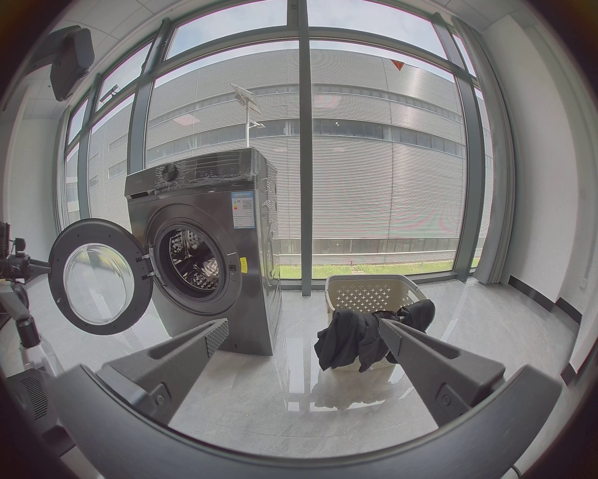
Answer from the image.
range to the spot at pixel (365, 223): 1.137 metres
the spot at pixel (408, 344) range from camera: 0.066 metres
camera range to the spot at pixel (199, 208): 0.463 metres
camera-to-spot at pixel (158, 215) distance: 0.478 metres
distance camera to the spot at pixel (325, 318): 0.909 metres
the spot at pixel (213, 222) depth from viewpoint: 0.477 metres
